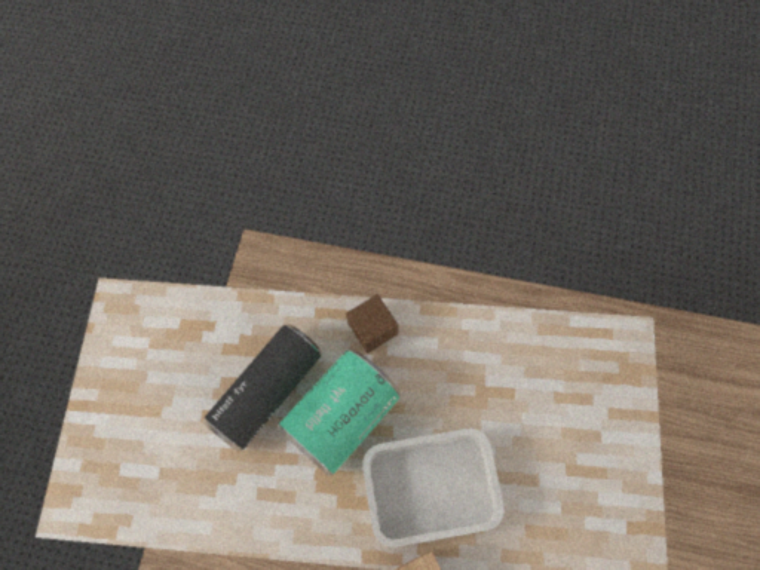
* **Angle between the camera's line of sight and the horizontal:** 70°
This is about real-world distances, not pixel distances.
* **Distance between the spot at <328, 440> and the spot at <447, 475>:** 5 in
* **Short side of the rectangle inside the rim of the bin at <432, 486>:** 3 in
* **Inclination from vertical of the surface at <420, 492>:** 90°
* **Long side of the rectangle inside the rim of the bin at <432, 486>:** 5 in
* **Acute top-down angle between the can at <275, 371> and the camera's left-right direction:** 52°
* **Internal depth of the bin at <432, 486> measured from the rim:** 1 in
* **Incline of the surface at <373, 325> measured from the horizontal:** 0°
